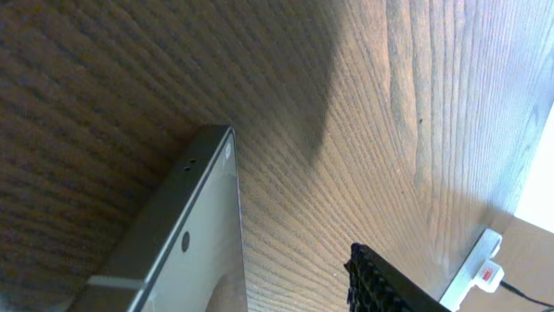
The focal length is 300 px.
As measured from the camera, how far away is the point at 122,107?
68mm

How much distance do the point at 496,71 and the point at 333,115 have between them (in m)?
0.202

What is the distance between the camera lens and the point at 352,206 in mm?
166

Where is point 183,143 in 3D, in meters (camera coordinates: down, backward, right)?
(-0.003, -0.082, -0.025)

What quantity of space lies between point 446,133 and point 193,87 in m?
0.204

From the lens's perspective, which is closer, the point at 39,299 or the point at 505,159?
the point at 39,299

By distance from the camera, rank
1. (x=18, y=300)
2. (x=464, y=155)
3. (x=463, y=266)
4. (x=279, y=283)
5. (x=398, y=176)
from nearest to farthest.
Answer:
(x=18, y=300)
(x=279, y=283)
(x=398, y=176)
(x=464, y=155)
(x=463, y=266)

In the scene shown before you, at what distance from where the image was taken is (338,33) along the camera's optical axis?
0.342ft

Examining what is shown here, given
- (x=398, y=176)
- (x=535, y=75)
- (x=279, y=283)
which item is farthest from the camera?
(x=535, y=75)

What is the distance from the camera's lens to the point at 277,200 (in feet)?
0.392

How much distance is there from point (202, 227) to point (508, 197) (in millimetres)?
785

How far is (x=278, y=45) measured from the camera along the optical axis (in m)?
0.090

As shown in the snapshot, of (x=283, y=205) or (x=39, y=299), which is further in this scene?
(x=283, y=205)

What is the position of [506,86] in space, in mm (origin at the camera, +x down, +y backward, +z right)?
(-64, -276, 211)

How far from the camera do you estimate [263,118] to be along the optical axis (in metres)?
0.097

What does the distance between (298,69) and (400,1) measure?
58 millimetres

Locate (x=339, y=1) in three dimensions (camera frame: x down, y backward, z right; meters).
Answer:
(-0.051, -0.098, 0.020)

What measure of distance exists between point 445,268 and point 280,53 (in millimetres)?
505

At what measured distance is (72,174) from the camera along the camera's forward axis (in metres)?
0.067

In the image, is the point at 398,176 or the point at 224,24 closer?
the point at 224,24

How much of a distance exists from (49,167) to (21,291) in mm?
32

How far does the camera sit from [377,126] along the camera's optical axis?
0.486 feet

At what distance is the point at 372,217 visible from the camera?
0.192 meters
